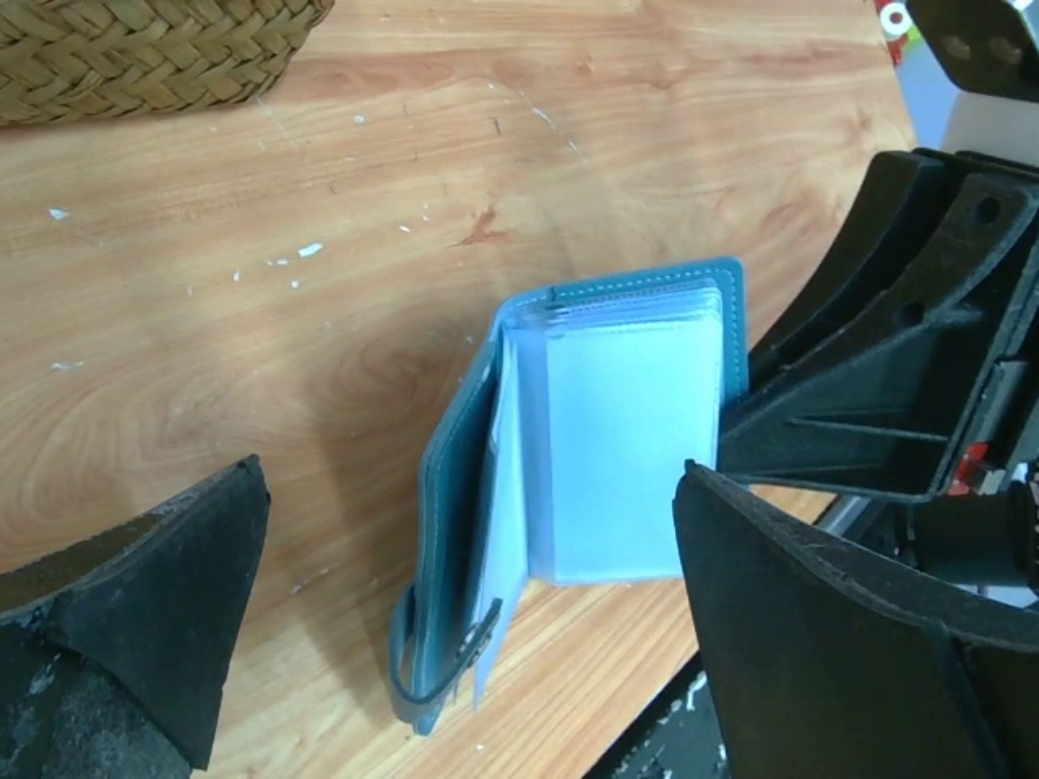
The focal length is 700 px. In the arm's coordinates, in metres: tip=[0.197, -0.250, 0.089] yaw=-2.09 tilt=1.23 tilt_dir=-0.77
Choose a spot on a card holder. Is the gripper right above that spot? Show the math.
Card holder: at (578, 344)
Spot straight below the gripper: (445, 483)
Offset right in the image ≈ 0.049 m
Offset up in the image ≈ 0.045 m
Image right, in the arm's axes = (cos(yaw), sin(yaw)) = (cos(-2.09), sin(-2.09)) = (-0.496, -0.868)
Image up, in the arm's axes = (-sin(yaw), cos(yaw)) = (0.868, -0.496)
Move = offset right · image right + offset up · image up = 0.049 · (-0.496, -0.868) + 0.045 · (0.868, -0.496) = (0.015, -0.065) m
Target = tip + move = (0.197, -0.250) + (0.015, -0.065) = (0.212, -0.315) m
Length of the move = √(0.015² + (-0.065)²) = 0.067 m
Lined up (within 0.02 m)? 0.067 ≥ 0.02, so no
